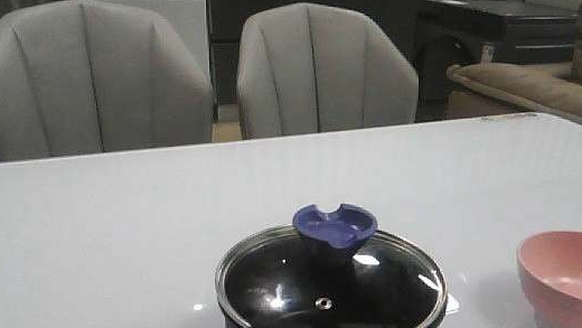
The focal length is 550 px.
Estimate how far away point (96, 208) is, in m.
0.69
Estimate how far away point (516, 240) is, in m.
0.66
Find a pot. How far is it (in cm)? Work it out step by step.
Pixel: (324, 271)
Edge pixels: (216, 283), (444, 284)
Size in pixels = √((444 - 216)² + (284 - 283)²) = 228 px
Actual size ≈ 16.7 cm
Depth = focal length · actual size / size in pixels = 550 · 16.7 / 228 = 40.3 cm
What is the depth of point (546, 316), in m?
0.48
